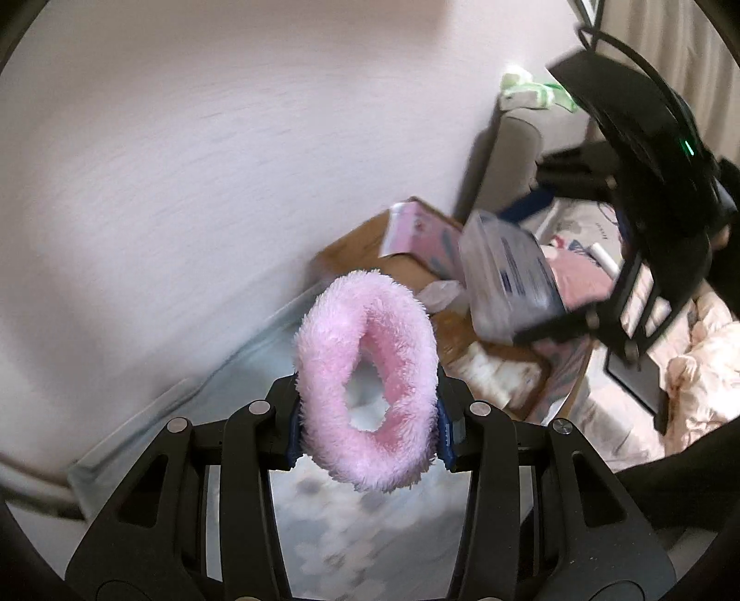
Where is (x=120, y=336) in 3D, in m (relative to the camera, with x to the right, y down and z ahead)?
(-0.224, 0.034, 0.189)

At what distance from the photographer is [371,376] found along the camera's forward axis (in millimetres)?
361

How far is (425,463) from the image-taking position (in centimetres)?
8.2

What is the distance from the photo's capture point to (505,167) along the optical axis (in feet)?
1.498

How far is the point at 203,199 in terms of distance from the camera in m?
0.184

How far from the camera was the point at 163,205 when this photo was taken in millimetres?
163

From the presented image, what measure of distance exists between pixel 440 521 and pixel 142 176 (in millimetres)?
431

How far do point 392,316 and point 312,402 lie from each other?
1.61 inches

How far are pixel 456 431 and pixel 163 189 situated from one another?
0.221 m

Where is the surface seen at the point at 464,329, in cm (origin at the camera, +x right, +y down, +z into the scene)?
(11.8, 3.6, 33.0)

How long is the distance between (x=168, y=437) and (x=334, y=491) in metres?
0.275

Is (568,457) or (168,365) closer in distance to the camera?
(568,457)

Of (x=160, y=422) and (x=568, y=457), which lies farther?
(x=160, y=422)

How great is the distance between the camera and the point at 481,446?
0.219ft

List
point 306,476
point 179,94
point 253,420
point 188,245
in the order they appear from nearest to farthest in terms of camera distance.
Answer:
point 253,420 → point 179,94 → point 188,245 → point 306,476

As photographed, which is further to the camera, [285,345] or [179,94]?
[285,345]

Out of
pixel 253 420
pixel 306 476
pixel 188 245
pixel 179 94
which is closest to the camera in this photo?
pixel 253 420

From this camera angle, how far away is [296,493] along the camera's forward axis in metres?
0.265

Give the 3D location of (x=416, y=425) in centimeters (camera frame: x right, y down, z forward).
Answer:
(1.6, 4.1, 8.5)

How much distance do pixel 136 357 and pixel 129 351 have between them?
14mm

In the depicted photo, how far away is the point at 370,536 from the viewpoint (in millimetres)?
238

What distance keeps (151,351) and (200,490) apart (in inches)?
9.64

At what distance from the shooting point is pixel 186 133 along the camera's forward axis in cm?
14.0
